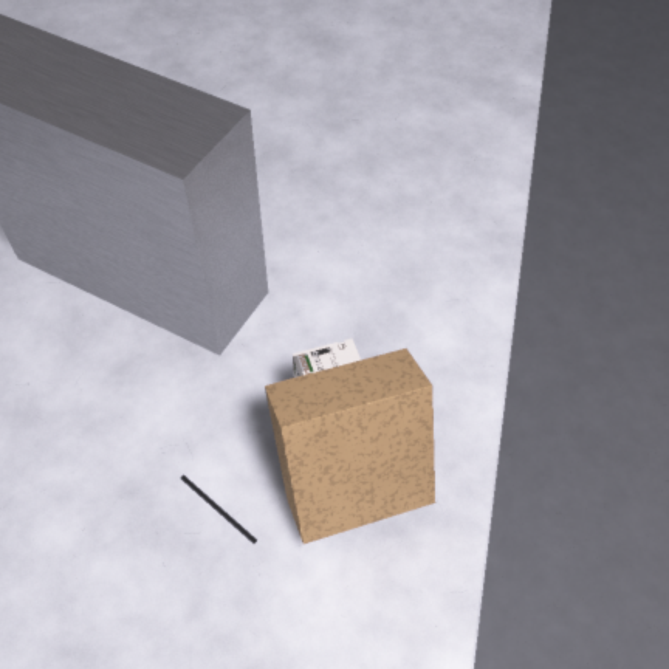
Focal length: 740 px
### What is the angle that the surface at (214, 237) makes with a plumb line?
0 deg

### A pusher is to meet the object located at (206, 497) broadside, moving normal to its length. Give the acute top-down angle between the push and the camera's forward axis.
41 deg

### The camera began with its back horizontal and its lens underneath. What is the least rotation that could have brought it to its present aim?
36 deg

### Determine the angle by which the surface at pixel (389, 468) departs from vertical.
21 deg

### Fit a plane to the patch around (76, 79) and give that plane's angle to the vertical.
90 deg

